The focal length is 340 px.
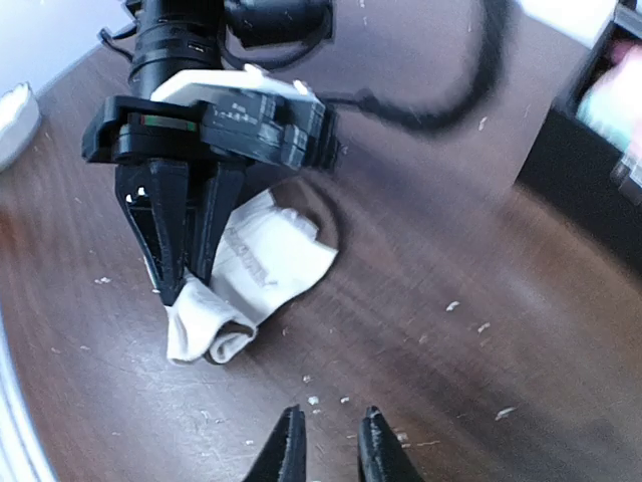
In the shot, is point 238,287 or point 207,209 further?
point 238,287

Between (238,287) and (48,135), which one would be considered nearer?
(238,287)

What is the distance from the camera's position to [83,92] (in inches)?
14.16

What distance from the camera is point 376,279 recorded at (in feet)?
0.62

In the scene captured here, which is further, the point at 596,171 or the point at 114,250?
the point at 114,250

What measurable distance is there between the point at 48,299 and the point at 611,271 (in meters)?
0.41

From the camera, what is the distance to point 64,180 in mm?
274

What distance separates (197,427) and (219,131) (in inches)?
6.01

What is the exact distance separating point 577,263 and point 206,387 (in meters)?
0.23

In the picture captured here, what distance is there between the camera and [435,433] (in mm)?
144

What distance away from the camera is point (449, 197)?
206 mm

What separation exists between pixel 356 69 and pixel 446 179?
0.14 metres

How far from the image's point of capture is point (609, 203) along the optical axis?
0.500 ft

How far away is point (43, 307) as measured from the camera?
8.14 inches

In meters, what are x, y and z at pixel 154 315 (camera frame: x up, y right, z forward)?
(-0.049, -0.108, 0.193)

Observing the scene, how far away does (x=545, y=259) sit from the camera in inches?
7.00

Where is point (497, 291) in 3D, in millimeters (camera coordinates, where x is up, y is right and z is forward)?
(-30, 96, 174)

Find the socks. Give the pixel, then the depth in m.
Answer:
(256, 266), 0.199 m
